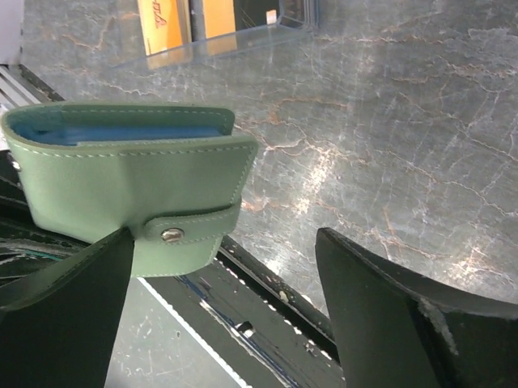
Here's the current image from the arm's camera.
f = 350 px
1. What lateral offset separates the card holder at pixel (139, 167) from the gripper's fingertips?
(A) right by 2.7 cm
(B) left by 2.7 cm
(B)
